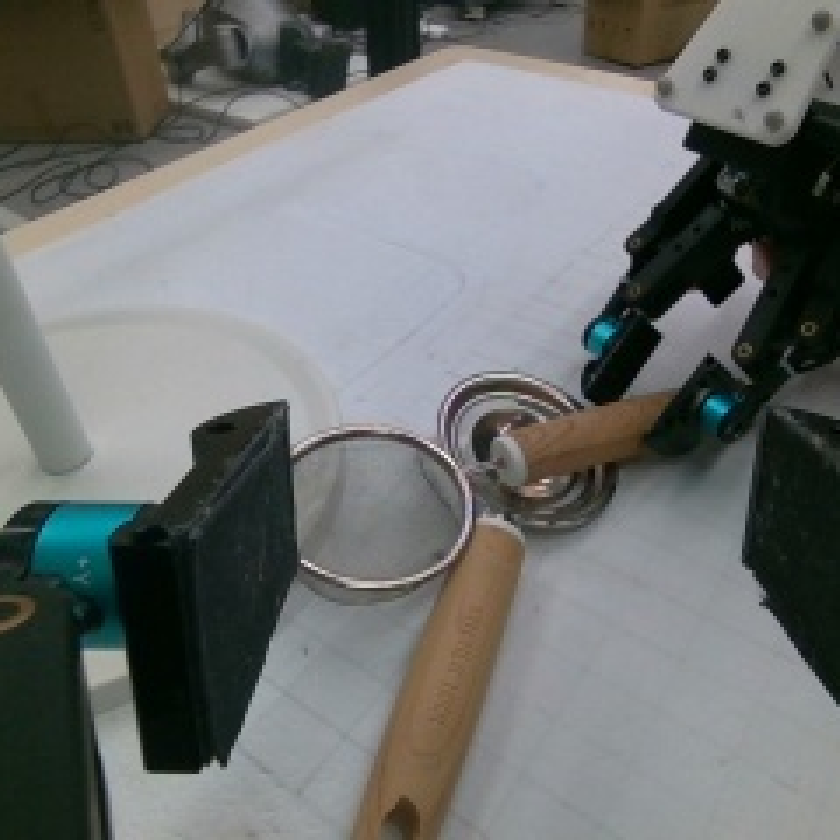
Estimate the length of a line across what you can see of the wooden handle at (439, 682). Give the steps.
Real span ≈ 2.1 cm
Endpoints: (408, 672), (481, 697)
Span in the image = sqrt((481 - 408)^2 + (697 - 672)^2) = 77 px
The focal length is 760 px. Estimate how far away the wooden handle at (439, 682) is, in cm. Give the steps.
Distance = focal length * real span / span in the image = 760 * 2.1 / 77 = 20.7 cm
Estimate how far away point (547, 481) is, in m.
0.278
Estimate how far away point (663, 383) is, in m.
0.341
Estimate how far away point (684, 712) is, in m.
0.222
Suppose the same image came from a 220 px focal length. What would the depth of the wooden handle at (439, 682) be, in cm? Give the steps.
Distance = focal length * real span / span in the image = 220 * 2.1 / 77 = 6.0 cm
